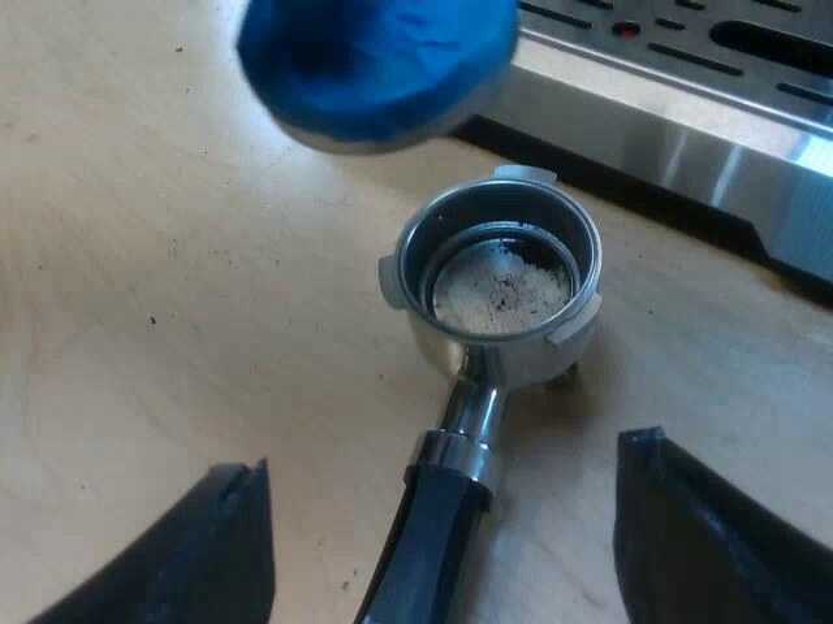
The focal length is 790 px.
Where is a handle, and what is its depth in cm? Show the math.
Location: (444, 503)
Edges: (386, 540), (461, 566)
Apparent span = √((461 - 386)² + (566 - 540)²) = 79 px
True span ≈ 2.1 cm
Distance = focal length · true span / apparent span = 790 · 2.1 / 79 = 21.0 cm
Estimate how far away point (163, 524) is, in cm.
9.3
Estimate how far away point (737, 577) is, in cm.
8.1
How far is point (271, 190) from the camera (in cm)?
35.6
